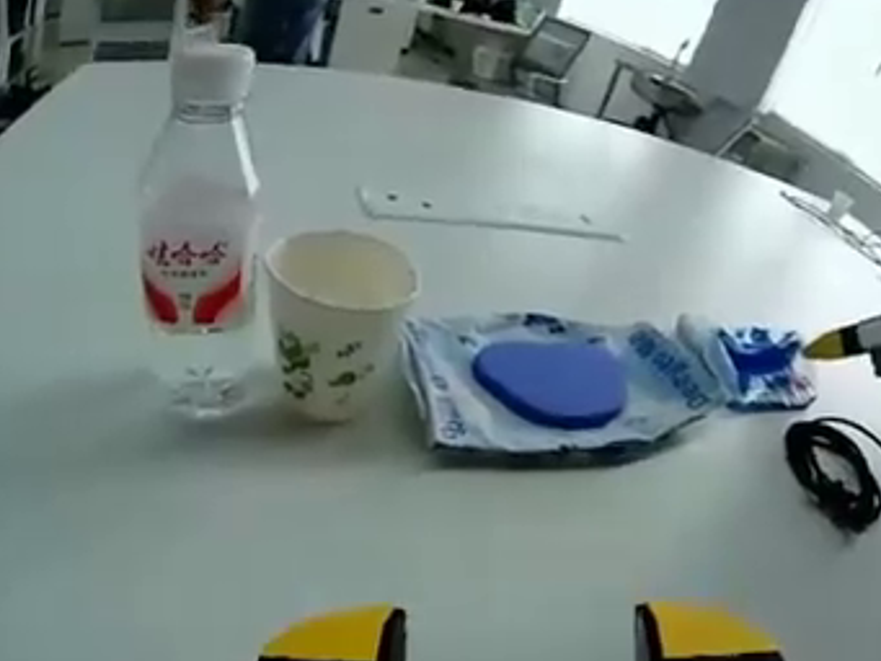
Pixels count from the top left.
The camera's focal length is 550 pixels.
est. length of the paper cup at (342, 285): 0.093 m
